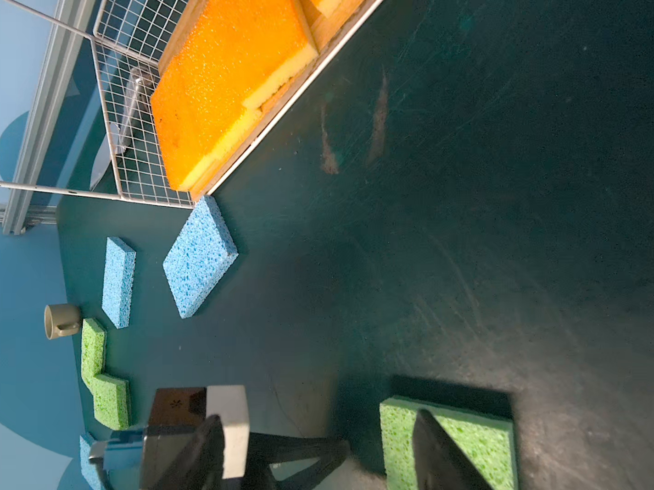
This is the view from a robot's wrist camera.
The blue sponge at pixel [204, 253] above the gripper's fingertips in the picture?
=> Yes.
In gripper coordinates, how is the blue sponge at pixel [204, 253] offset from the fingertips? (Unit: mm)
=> It's 113 millimetres left, 63 millimetres down and 236 millimetres forward in the gripper's frame.
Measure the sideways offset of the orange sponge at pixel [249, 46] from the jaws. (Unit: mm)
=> Around 46 millimetres left.
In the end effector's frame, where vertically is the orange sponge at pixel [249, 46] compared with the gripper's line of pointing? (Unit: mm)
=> Nudge it 113 millimetres up.
